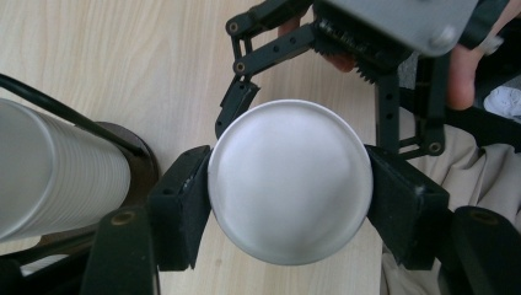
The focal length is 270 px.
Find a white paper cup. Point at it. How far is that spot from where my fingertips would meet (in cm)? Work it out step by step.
Where the fingertips would meet: pixel (283, 165), depth ≈ 11.4 cm
White paper cup: pixel (290, 175), depth ≈ 8.7 cm
Forward = object depth − fingertip depth = 8.7 − 11.4 = -2.7 cm
Right of the fingertips ≈ 0.0 cm
Down from the fingertips ≈ 0.2 cm
Distance = √(forward² + right² + down²) = √((-2.7)² + 0.0² + 0.2²) = 2.7 cm
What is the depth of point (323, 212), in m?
0.086
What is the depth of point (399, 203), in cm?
7.6
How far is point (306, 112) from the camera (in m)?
0.087
